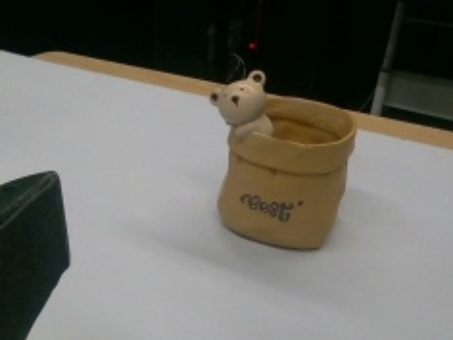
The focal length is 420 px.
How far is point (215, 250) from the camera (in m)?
0.267
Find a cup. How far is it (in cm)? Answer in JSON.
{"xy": [286, 181], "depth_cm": 23.9}
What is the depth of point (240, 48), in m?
2.021
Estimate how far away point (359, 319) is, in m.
0.223
